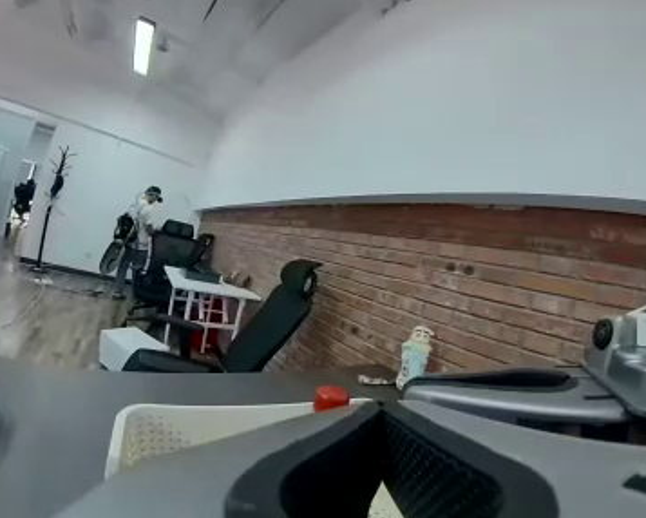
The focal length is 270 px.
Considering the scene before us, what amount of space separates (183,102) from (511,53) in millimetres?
4915

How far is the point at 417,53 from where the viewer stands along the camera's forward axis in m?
1.103

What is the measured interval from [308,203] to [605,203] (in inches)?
55.77

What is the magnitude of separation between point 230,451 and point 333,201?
1.387 metres

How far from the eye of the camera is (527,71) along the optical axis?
0.656 m

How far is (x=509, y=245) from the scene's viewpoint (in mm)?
748

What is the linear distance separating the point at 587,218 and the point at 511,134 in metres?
0.345

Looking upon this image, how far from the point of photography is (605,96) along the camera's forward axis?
451 mm

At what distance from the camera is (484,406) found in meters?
0.098

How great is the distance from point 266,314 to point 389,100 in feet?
3.907

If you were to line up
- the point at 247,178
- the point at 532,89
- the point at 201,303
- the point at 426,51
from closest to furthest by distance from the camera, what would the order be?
the point at 532,89, the point at 426,51, the point at 201,303, the point at 247,178

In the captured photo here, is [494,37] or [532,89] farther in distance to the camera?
[494,37]

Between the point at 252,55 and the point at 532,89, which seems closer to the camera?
the point at 532,89

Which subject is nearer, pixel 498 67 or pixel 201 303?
pixel 498 67

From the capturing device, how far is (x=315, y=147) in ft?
5.284

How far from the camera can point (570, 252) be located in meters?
0.589

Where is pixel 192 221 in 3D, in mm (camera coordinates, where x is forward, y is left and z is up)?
(4545, 2212, 626)

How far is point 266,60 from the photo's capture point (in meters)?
2.825

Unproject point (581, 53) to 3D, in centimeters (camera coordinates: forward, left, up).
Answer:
(50.4, -77.3, 67.3)

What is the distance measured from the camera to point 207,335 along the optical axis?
254.4 centimetres

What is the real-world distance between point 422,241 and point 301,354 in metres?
0.919

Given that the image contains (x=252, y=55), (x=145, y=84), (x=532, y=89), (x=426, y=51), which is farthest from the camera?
(x=145, y=84)

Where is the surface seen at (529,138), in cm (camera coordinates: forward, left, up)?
(63.0, -59.4, 36.9)
